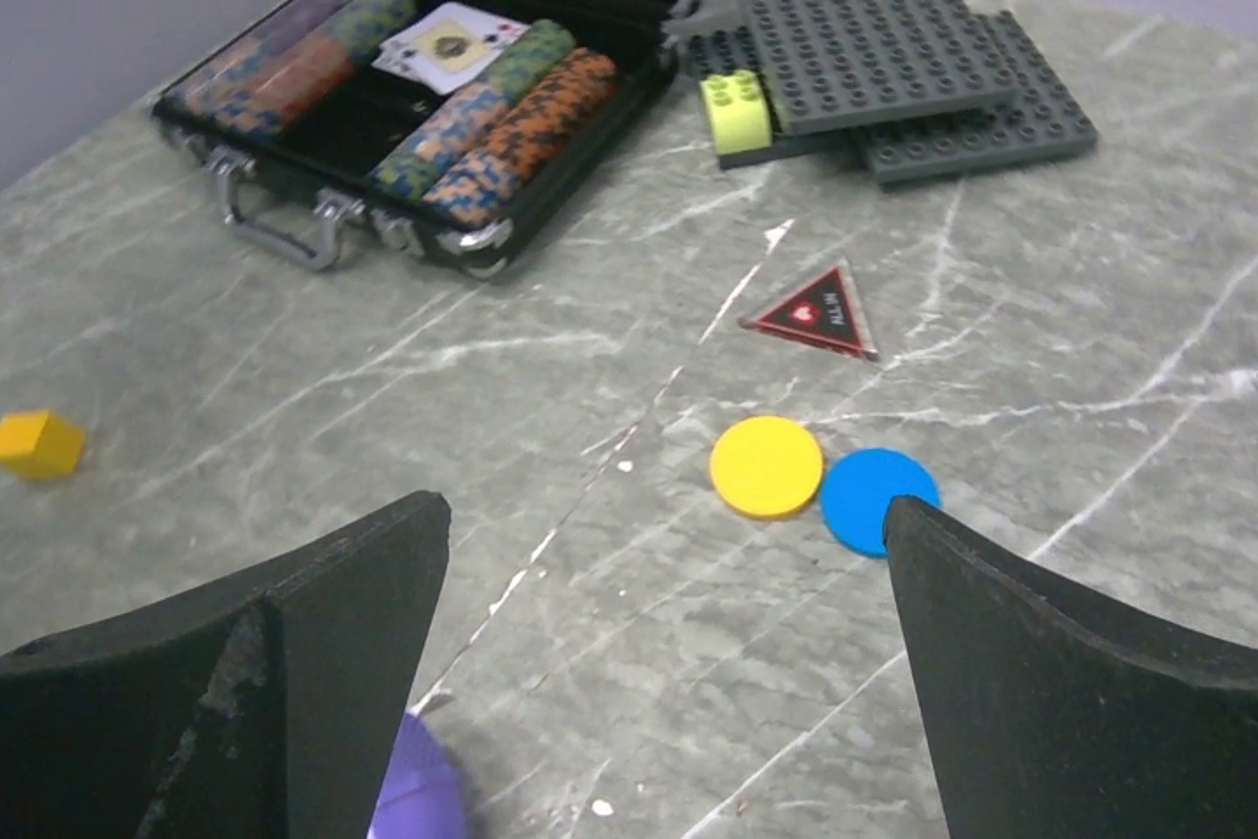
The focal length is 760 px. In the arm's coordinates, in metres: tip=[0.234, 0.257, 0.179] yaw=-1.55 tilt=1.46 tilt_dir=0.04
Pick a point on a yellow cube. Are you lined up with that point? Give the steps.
Yellow cube: at (34, 441)
Spot straight below the gripper: (738, 710)
Error right in the image ~ -0.339 m
Error up in the image ~ 0.125 m
Image right, in the arm's axes = (cos(yaw), sin(yaw)) = (cos(-1.55), sin(-1.55)) = (0.021, -1.000)
Image up, in the arm's axes = (-sin(yaw), cos(yaw)) = (1.000, 0.021)
Move = error right * image right + error up * image up = -0.339 * (0.021, -1.000) + 0.125 * (1.000, 0.021) = (0.118, 0.342) m
Target = tip + move = (0.234, 0.257) + (0.118, 0.342) = (0.352, 0.599) m
Distance to move = sqrt(0.118**2 + 0.342**2) = 0.362 m
Lined up (within 0.02 m)? 0.362 >= 0.02, so no
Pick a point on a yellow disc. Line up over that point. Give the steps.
Yellow disc: at (764, 467)
Spot straight below the gripper: (738, 710)
Error right in the image ~ 0.015 m
Error up in the image ~ 0.103 m
Image right, in the arm's axes = (cos(yaw), sin(yaw)) = (cos(-1.55), sin(-1.55)) = (0.021, -1.000)
Image up, in the arm's axes = (-sin(yaw), cos(yaw)) = (1.000, 0.021)
Move = error right * image right + error up * image up = 0.015 * (0.021, -1.000) + 0.103 * (1.000, 0.021) = (0.103, -0.013) m
Target = tip + move = (0.234, 0.257) + (0.103, -0.013) = (0.337, 0.244) m
Distance to move = sqrt(0.103**2 + (-0.013)**2) = 0.104 m
Lined up to begin with (within 0.02 m)? 0.104 >= 0.02, so no
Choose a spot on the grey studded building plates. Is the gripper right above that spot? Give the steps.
Grey studded building plates: at (916, 81)
Spot straight below the gripper: (738, 710)
Error right in the image ~ 0.108 m
Error up in the image ~ 0.304 m
Image right, in the arm's axes = (cos(yaw), sin(yaw)) = (cos(-1.55), sin(-1.55)) = (0.021, -1.000)
Image up, in the arm's axes = (-sin(yaw), cos(yaw)) = (1.000, 0.021)
Move = error right * image right + error up * image up = 0.108 * (0.021, -1.000) + 0.304 * (1.000, 0.021) = (0.306, -0.102) m
Target = tip + move = (0.234, 0.257) + (0.306, -0.102) = (0.540, 0.155) m
Distance to move = sqrt(0.306**2 + (-0.102)**2) = 0.323 m
Lined up (within 0.02 m)? 0.323 >= 0.02, so no
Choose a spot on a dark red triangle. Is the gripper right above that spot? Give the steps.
Dark red triangle: at (815, 312)
Spot straight below the gripper: (738, 710)
Error right in the image ~ 0.045 m
Error up in the image ~ 0.191 m
Image right, in the arm's axes = (cos(yaw), sin(yaw)) = (cos(-1.55), sin(-1.55)) = (0.021, -1.000)
Image up, in the arm's axes = (-sin(yaw), cos(yaw)) = (1.000, 0.021)
Move = error right * image right + error up * image up = 0.045 * (0.021, -1.000) + 0.191 * (1.000, 0.021) = (0.192, -0.041) m
Target = tip + move = (0.234, 0.257) + (0.192, -0.041) = (0.426, 0.216) m
Distance to move = sqrt(0.192**2 + (-0.041)**2) = 0.196 m
Lined up (within 0.02 m)? 0.196 >= 0.02, so no
